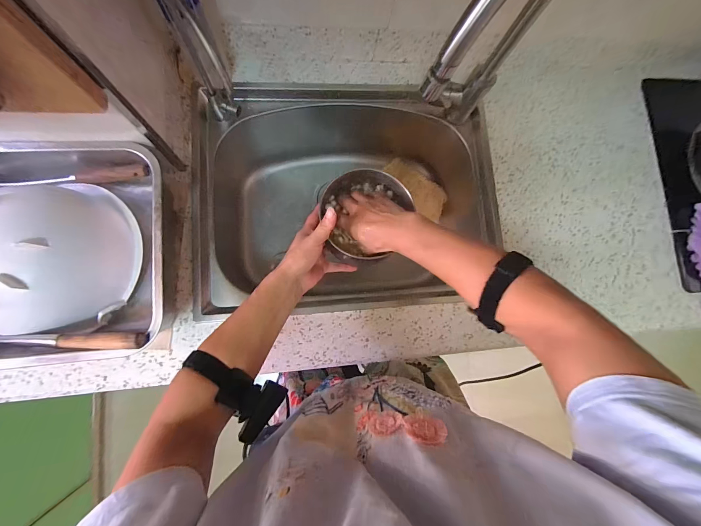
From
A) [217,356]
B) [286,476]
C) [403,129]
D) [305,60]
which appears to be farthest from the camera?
[403,129]

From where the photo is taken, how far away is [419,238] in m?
0.380

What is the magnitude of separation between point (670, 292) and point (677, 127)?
0.356 meters

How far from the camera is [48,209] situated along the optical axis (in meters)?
0.416

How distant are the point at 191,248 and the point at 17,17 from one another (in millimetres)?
330

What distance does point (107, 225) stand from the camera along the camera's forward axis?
0.461m

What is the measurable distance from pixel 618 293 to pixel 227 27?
85.8 cm

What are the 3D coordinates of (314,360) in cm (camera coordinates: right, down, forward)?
(-6.2, 16.6, 51.6)

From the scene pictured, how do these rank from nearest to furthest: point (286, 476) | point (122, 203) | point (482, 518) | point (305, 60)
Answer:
point (482, 518) → point (286, 476) → point (122, 203) → point (305, 60)

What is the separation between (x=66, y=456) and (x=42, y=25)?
44.45 inches

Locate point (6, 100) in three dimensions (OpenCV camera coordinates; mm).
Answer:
(-317, -150, 278)

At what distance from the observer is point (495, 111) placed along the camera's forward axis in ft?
2.008

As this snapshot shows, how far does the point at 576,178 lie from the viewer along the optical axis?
2.036 feet

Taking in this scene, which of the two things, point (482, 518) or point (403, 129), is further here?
point (403, 129)

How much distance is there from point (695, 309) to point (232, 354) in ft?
2.898

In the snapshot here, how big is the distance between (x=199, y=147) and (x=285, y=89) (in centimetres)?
19.6

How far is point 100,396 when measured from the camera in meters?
1.082

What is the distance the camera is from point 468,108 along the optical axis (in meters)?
0.573

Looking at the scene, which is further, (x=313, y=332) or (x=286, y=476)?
(x=313, y=332)

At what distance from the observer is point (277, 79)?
56.8 cm

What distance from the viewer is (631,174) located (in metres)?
0.632

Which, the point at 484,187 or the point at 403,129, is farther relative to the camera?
the point at 403,129

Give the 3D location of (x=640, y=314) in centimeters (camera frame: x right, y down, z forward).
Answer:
(56.9, 10.1, 59.5)
